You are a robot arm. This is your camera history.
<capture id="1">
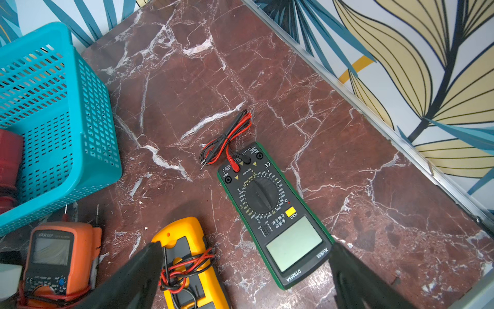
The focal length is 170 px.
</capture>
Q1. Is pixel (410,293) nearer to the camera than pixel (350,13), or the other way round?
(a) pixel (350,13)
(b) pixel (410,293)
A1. (b) pixel (410,293)

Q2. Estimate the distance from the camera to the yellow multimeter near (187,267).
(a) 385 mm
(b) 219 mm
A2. (b) 219 mm

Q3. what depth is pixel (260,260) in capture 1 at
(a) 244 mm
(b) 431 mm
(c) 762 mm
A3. (a) 244 mm

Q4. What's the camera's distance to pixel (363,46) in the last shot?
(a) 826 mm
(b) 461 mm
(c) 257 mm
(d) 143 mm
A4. (c) 257 mm

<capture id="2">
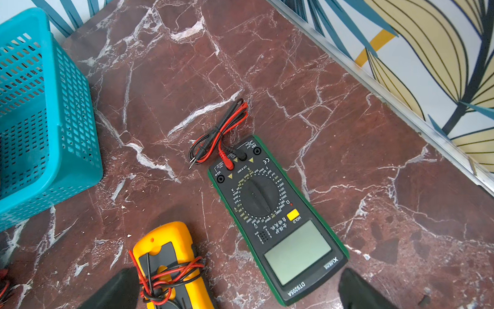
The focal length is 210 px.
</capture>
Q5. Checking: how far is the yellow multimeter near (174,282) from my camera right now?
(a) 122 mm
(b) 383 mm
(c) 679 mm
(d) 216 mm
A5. (d) 216 mm

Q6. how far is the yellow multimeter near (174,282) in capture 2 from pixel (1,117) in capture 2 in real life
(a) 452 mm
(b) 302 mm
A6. (a) 452 mm

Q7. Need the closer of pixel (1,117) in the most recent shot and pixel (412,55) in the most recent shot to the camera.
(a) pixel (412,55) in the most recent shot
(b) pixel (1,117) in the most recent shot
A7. (a) pixel (412,55) in the most recent shot

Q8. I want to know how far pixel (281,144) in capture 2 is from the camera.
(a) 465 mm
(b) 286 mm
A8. (b) 286 mm

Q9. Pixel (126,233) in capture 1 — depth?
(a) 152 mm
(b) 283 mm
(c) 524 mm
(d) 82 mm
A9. (b) 283 mm

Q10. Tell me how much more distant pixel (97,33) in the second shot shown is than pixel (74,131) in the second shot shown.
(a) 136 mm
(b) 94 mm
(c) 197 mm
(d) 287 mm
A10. (a) 136 mm

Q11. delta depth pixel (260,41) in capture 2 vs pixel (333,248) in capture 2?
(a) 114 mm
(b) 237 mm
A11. (a) 114 mm

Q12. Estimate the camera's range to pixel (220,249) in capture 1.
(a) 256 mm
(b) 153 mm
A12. (a) 256 mm

